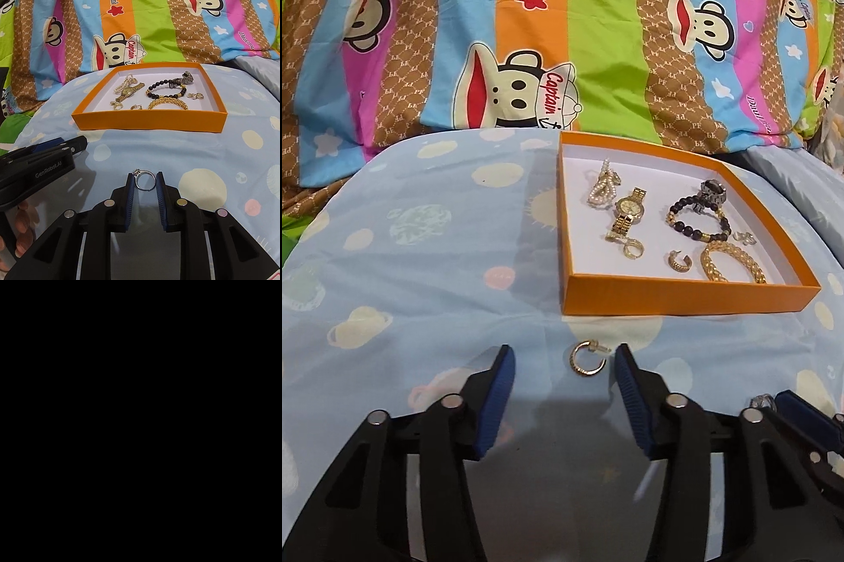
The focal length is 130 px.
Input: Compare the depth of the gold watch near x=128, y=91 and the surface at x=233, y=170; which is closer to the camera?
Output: The surface at x=233, y=170
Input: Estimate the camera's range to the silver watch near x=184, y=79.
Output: 23.8 cm
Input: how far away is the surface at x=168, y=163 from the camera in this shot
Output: 13.6 cm
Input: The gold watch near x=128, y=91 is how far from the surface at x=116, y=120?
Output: 9.3 cm
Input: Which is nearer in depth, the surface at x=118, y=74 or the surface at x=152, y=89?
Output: The surface at x=152, y=89
